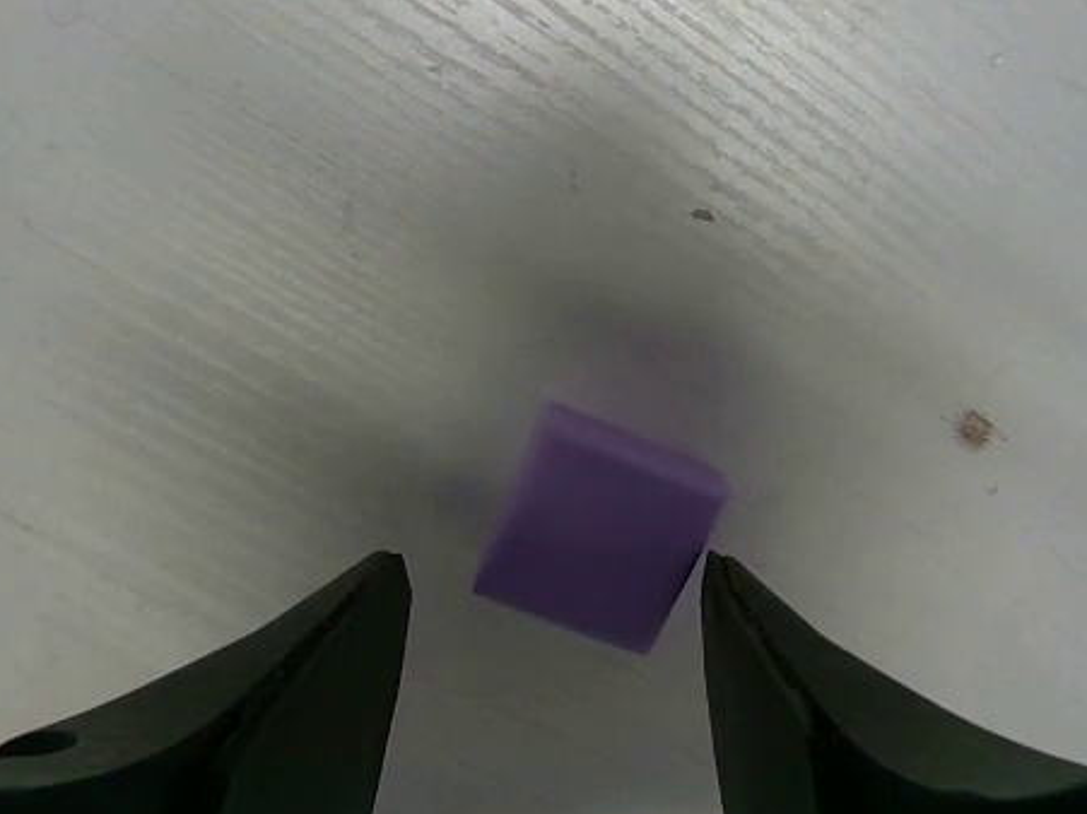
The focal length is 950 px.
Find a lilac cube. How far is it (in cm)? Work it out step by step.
Pixel: (601, 540)
Edges: (565, 624), (641, 439)
Size in pixels = √((641 - 565)² + (624 - 439)²) = 200 px
Physical size ≈ 3.0 cm
Depth = focal length × physical size / size in pixels = 950 × 3.0 / 200 = 14.2 cm
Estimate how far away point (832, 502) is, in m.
0.154
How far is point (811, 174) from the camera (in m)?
0.137
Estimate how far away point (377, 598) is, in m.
0.130
